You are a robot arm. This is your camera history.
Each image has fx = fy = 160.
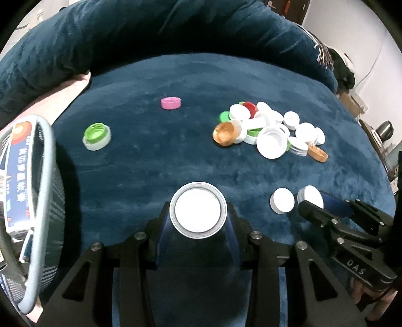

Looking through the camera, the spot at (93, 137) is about 15.9 cm away.
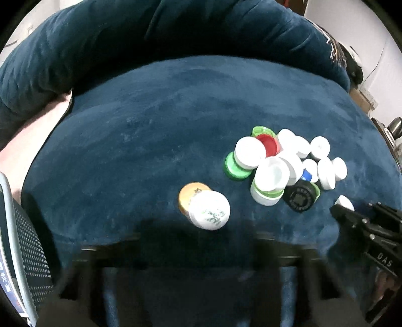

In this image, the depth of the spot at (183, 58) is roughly 33.9 cm.
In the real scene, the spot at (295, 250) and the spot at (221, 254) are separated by 6.3 cm, point to point.
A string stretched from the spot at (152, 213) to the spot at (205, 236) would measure 5.0 cm.
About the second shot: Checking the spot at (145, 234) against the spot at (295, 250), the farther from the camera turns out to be the spot at (145, 234).
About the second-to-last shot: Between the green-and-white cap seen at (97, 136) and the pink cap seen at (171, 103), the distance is 11.9 cm.
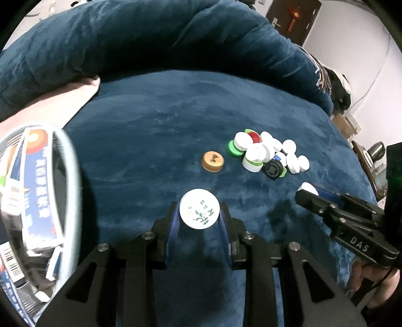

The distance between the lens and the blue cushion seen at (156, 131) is 24.5 cm.
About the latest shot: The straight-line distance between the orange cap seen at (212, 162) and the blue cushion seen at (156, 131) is 11.0 cm.
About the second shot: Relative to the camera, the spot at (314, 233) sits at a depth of 11.3 cm.
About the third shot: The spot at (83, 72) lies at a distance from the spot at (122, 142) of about 31.9 cm.
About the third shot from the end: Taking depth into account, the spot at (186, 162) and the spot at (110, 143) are 10.5 cm apart.
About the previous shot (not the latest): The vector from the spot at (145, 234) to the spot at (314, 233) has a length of 16.0 cm.
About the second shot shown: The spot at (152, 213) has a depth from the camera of 12.7 cm.
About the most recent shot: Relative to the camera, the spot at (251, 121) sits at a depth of 33.2 cm.
